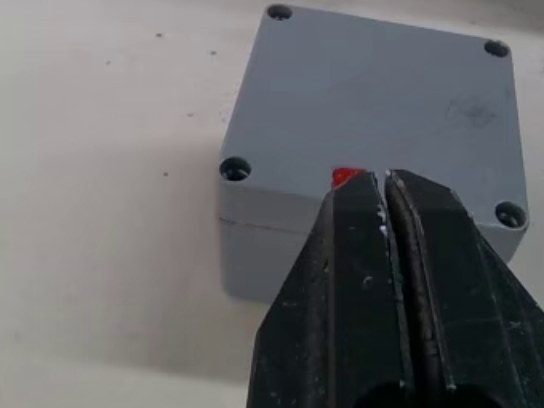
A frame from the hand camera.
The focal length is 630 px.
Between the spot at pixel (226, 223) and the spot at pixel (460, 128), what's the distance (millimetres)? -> Between the spot at pixel (226, 223) and the spot at pixel (460, 128), the distance is 65 millimeters.
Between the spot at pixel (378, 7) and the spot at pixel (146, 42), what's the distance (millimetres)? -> Between the spot at pixel (378, 7) and the spot at pixel (146, 42), the distance is 102 millimeters.
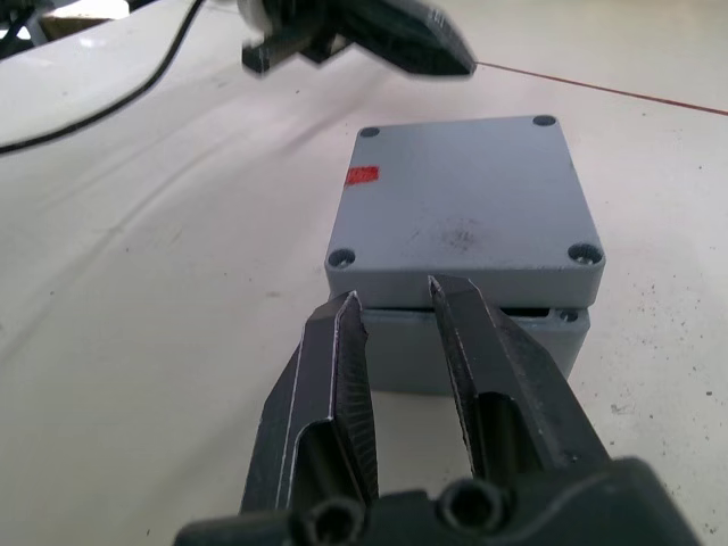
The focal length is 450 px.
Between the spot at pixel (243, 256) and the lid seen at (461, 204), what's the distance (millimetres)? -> Between the spot at pixel (243, 256) and the lid seen at (461, 204), the distance is 118 millimeters.
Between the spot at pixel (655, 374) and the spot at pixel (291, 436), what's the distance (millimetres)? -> Between the spot at pixel (655, 374) and the spot at pixel (291, 436), the distance is 131 millimeters.
